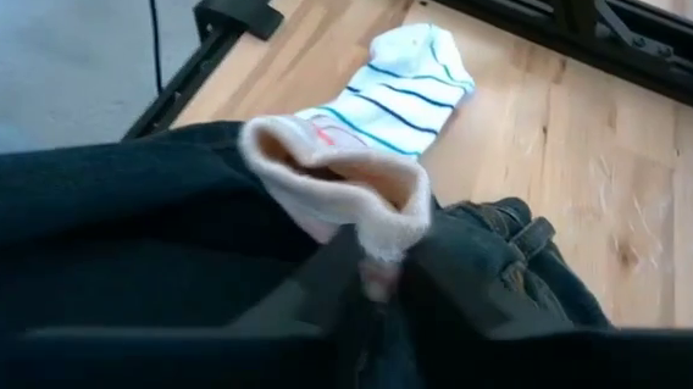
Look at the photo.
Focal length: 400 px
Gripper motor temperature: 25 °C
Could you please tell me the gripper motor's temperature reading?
25 °C
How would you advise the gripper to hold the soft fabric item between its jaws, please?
Pinch it gently without stretching it.
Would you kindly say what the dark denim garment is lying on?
The dark denim garment is lying on a light wooden surface.
Tell me the distance from the viewpoint to the pale pink sock at (344, 189). No need to be exact. Reply in plain English.
The pale pink sock at (344, 189) has a depth from the camera of 11 cm.
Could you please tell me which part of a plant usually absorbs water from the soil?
The roots
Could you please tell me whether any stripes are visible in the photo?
Yes, there are.
What's the depth of pixel (267, 254) in this frame? No need to be exact. Reply in plain English.
The camera sees pixel (267, 254) at a depth of 13 cm.
Camera distance of pixel (643, 95)? No need to be exact. Reply in plain English.
The distance between the lens and pixel (643, 95) is 31 cm.
Please give distance of pixel (354, 209) from pixel (469, 162). No need to be exact. Reply in plain English.
The 3D distance between pixel (354, 209) and pixel (469, 162) comes to 18 cm.
